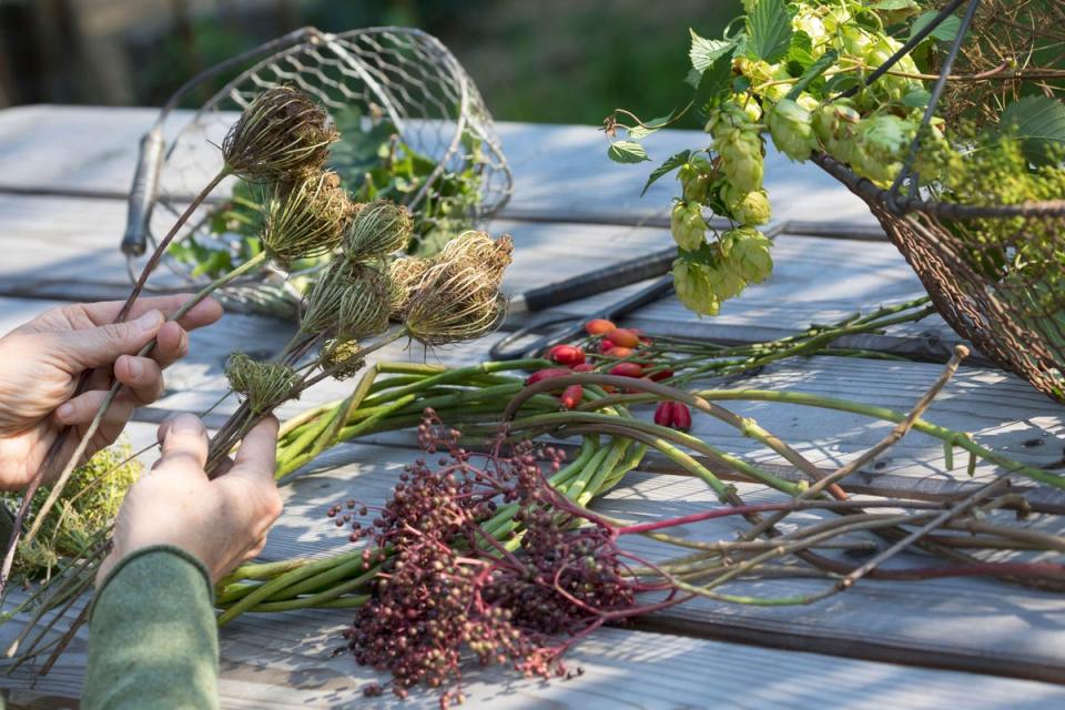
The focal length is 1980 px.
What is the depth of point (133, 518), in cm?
123.5
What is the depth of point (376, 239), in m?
1.334
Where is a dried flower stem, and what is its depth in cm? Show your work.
Pixel: (119, 386)
Endpoints: (26, 539), (261, 253)
Span in the image = sqrt((261 - 26)^2 + (539 - 253)^2) = 370 px
Real span ≈ 25.2 cm
Depth = focal length * real span / span in the image = 1980 * 25.2 / 370 = 134.9 cm
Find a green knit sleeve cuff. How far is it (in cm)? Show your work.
Pixel: (158, 558)
Endpoints: (103, 578), (201, 561)
Span in the image = sqrt((201 - 103)^2 + (578 - 561)^2) = 99 px
Real span ≈ 6.1 cm
Depth = focal length * real span / span in the image = 1980 * 6.1 / 99 = 122.0 cm
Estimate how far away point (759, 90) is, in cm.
133.5
